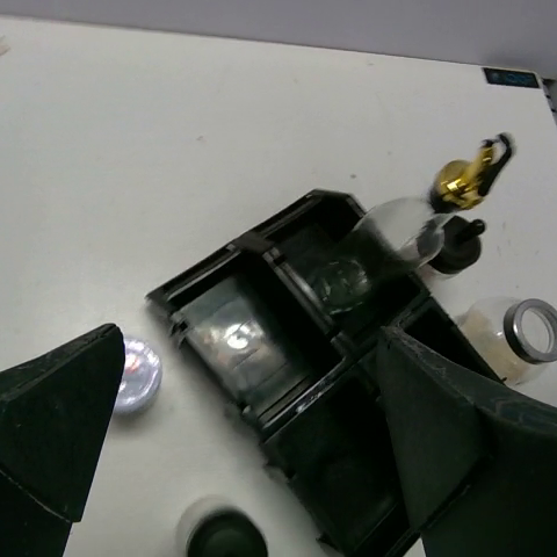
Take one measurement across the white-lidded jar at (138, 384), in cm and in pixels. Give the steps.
Real size ≈ 5.7 cm
Opposite edges: (135, 411), (145, 341)
Size in the image = √((145 − 135)² + (411 − 341)²) = 71 px
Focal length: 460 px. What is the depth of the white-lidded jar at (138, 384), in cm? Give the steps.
Distance = focal length × real size ÷ size in the image = 460 × 5.7 ÷ 71 = 36.9 cm
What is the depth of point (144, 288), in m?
0.496
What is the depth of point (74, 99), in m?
0.547
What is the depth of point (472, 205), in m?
0.296
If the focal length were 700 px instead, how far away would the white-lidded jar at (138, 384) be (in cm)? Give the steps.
Distance = focal length × real size ÷ size in the image = 700 × 5.7 ÷ 71 = 56.2 cm
